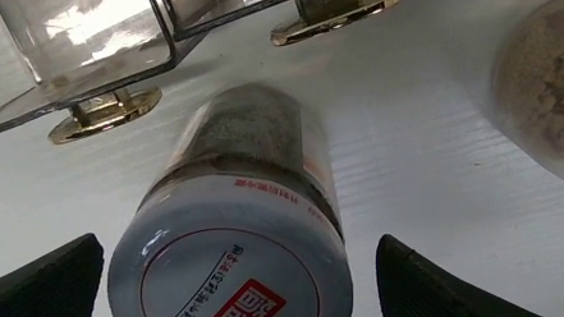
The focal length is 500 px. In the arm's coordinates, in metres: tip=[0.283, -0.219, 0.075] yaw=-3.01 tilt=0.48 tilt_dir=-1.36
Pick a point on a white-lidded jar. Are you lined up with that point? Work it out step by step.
White-lidded jar: at (230, 315)
Where the gripper would land: (235, 240)
Error right in the image ≈ 0.001 m
Error up in the image ≈ -0.004 m
Image right, in the arm's axes = (cos(yaw), sin(yaw)) = (cos(-3.01), sin(-3.01)) = (-0.991, -0.131)
Image up, in the arm's axes = (-sin(yaw), cos(yaw)) = (0.131, -0.991)
Move = error right · image right + error up · image up = 0.001 · (-0.991, -0.131) + (-0.004) · (0.131, -0.991) = (-0.002, 0.004) m
New position = tip + move = (0.283, -0.219) + (-0.002, 0.004) = (0.281, -0.215) m
Distance to move = √((-0.002)² + 0.004²) = 0.004 m
Lined up (within 0.02 m)? 0.004 < 0.02, so yes
